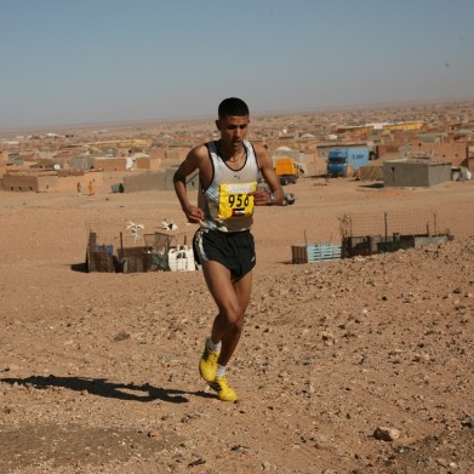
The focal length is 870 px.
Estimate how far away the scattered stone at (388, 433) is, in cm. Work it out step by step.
Opposite edges: (373, 432), (400, 435)
Actual span ≈ 16.2 cm
Apparent span = √((400 − 373)² + (435 − 432)²) = 27 px
Depth = focal length × actual span / apparent span = 870 × 16.2 / 27 = 522.0 cm
